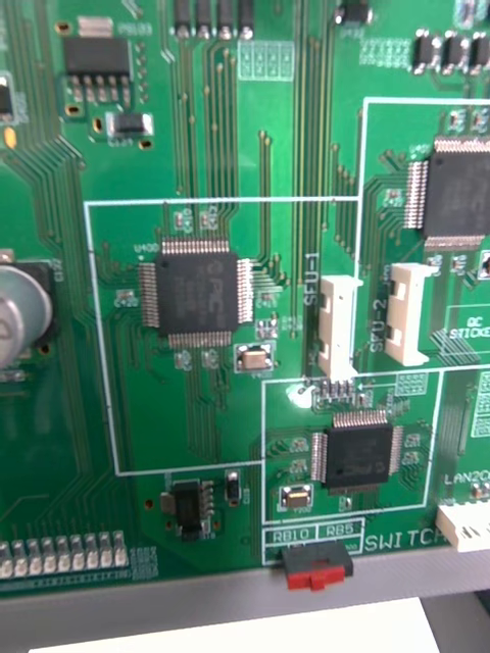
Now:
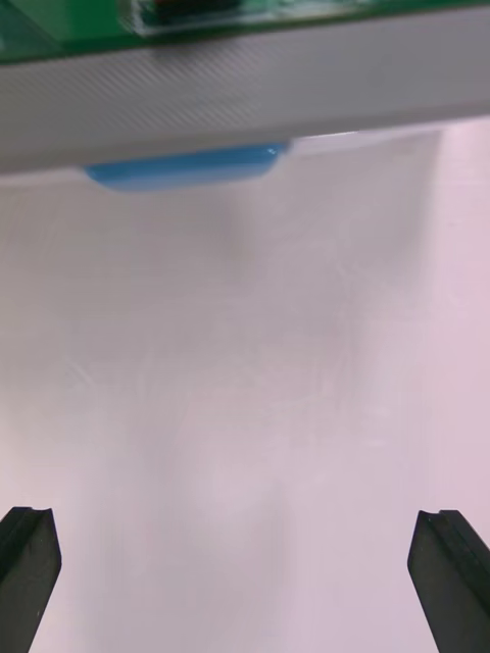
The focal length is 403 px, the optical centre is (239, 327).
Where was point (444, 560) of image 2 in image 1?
on the gripper
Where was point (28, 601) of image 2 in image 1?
on the gripper
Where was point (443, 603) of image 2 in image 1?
on the gripper
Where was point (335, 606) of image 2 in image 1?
out of view
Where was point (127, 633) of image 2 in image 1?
out of view
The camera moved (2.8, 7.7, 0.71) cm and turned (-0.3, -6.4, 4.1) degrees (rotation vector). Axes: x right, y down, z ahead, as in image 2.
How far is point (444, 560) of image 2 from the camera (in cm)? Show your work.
In image 1: it moves with the camera, so can't triangulate
Estimated depth: about 8.3 cm
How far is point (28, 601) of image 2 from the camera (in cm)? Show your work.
In image 1: it moves with the camera, so can't triangulate
Estimated depth: about 8.3 cm
